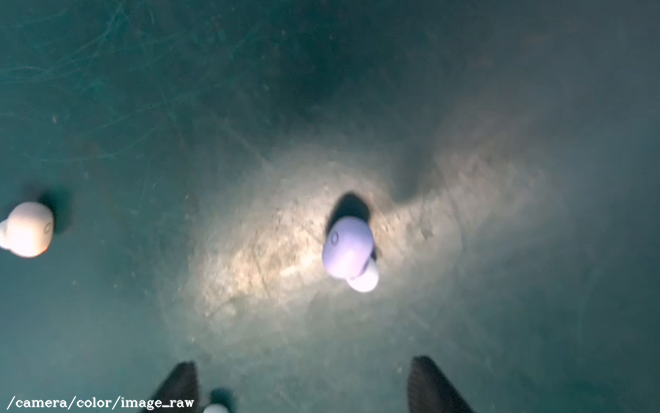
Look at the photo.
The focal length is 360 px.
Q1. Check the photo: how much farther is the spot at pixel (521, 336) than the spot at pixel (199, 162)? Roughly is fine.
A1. Roughly 3 cm.

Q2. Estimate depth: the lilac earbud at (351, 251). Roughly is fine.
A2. The depth is 12 cm.

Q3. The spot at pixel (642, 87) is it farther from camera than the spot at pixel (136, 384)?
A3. no

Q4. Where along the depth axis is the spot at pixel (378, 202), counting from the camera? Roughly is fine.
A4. It's 13 cm away.

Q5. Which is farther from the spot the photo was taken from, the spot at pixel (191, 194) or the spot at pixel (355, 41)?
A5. The spot at pixel (191, 194) is further away.

